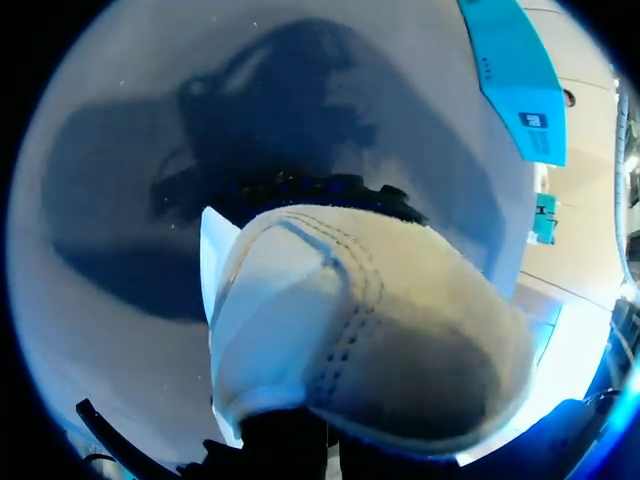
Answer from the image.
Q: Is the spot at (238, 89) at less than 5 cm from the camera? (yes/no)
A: no
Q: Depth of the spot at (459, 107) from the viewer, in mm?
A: approx. 169 mm
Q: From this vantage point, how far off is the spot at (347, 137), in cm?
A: approx. 11.9 cm
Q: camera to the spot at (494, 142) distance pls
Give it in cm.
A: approx. 23.3 cm
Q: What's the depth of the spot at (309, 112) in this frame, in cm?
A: approx. 10.3 cm
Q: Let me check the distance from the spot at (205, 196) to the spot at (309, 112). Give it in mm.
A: approx. 74 mm
